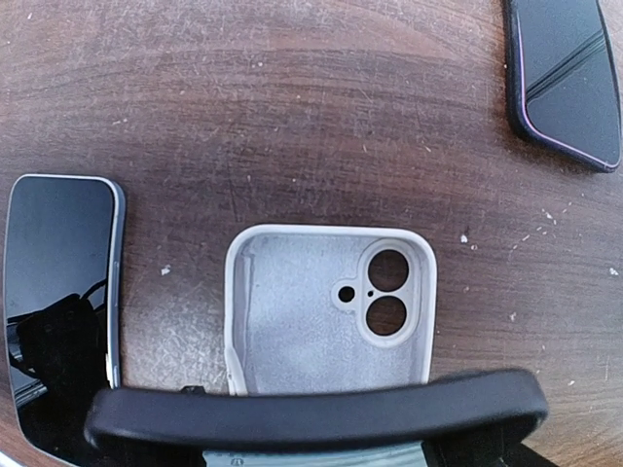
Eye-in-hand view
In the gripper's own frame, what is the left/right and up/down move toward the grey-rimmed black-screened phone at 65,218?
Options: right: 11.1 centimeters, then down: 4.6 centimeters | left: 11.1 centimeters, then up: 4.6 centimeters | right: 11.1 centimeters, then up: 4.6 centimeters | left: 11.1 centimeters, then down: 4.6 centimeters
left: 11.1 centimeters, then up: 4.6 centimeters
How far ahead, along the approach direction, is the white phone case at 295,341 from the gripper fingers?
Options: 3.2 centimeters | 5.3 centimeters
3.2 centimeters
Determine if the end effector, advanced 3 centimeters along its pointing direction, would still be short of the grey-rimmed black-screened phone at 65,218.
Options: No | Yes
Yes
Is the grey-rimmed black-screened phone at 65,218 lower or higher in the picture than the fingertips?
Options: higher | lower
higher
